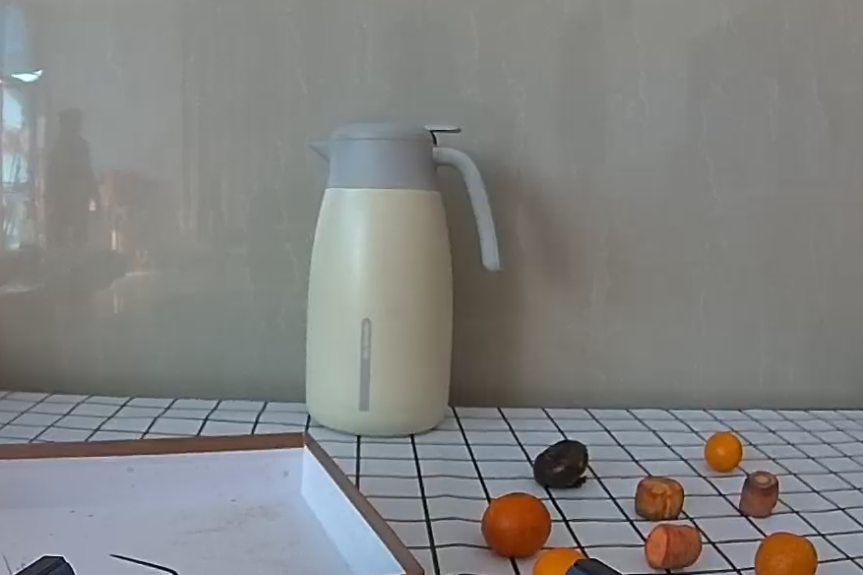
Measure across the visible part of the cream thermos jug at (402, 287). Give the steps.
True span ≈ 26.6 cm
Opposite edges: (399, 434), (407, 126)
Span in the image = √((407 − 399)² + (434 − 126)²) = 308 px
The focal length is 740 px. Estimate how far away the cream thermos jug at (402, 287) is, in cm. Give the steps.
Distance = focal length × true span / span in the image = 740 × 26.6 / 308 = 63.9 cm
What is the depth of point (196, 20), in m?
0.706
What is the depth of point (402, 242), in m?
0.612
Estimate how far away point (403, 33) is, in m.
0.697
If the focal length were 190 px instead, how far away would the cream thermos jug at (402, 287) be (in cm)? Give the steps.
Distance = focal length × true span / span in the image = 190 × 26.6 / 308 = 16.4 cm
